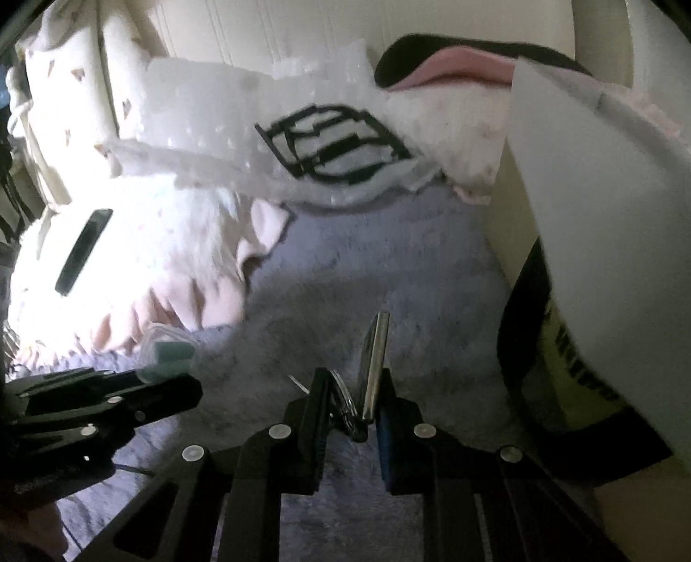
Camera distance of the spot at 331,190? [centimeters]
Maybe 25.9 centimeters.

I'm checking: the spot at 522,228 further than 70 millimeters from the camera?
yes

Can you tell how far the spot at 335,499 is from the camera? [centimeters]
About 12.0 centimeters from the camera.

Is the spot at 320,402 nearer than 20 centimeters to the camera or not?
yes

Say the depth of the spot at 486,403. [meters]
Depth: 0.142 meters.

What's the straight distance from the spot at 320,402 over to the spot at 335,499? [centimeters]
It comes to 8.3 centimeters.

